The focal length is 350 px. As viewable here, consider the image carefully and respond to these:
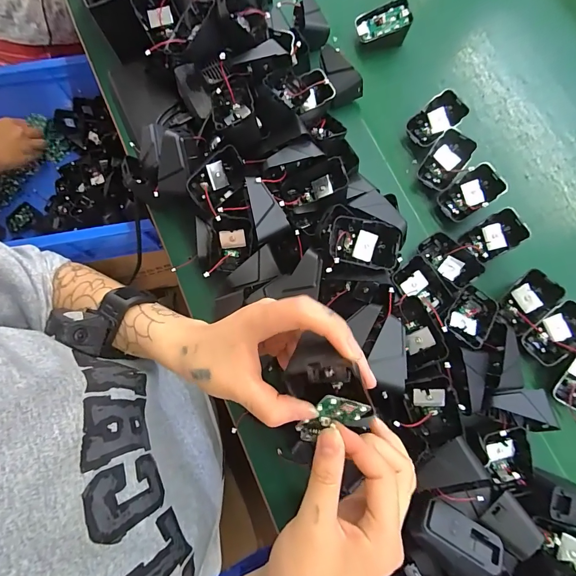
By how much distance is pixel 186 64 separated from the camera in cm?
40.9

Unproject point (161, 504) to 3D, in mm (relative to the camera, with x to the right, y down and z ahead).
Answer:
(-94, 161, 258)

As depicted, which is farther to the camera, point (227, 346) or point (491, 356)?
point (491, 356)

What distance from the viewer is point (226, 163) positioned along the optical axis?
1.246 feet

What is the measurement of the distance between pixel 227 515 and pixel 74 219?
613 millimetres

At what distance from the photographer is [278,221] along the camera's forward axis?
0.358 meters

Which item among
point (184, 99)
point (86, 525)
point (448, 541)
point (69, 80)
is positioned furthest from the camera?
point (69, 80)

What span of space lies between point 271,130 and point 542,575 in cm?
49.6

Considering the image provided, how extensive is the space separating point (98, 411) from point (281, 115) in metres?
0.320

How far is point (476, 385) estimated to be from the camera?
0.357 m

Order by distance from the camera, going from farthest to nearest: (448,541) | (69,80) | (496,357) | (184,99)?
1. (69,80)
2. (184,99)
3. (496,357)
4. (448,541)

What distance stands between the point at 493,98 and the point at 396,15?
0.560 feet

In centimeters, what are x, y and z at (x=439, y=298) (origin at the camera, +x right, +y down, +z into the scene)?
(17.0, 1.2, 38.9)

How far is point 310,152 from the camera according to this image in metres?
0.362

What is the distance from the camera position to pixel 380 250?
1.129ft

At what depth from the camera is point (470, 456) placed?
11.79 inches

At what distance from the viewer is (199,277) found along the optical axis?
1.332ft

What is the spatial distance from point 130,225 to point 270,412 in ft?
1.722

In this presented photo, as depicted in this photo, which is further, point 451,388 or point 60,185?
point 60,185

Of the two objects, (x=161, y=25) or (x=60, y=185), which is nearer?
(x=161, y=25)

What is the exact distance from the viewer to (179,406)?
1.250 feet

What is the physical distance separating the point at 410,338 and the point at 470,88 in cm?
36.8

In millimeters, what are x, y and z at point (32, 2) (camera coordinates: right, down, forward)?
(-520, -581, 707)
